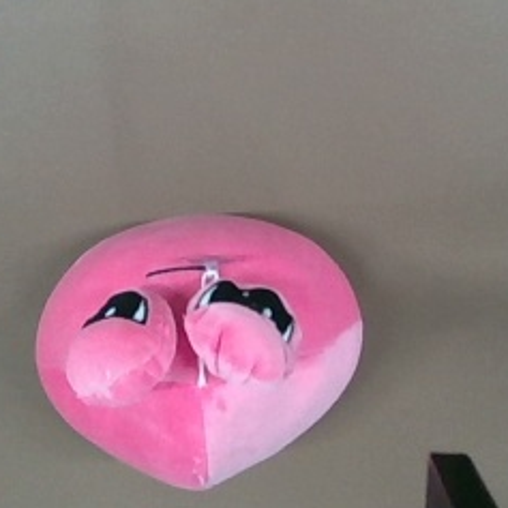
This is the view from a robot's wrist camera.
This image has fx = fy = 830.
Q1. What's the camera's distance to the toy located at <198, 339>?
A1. 38.4 cm

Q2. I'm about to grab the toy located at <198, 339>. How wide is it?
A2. 16.0 cm

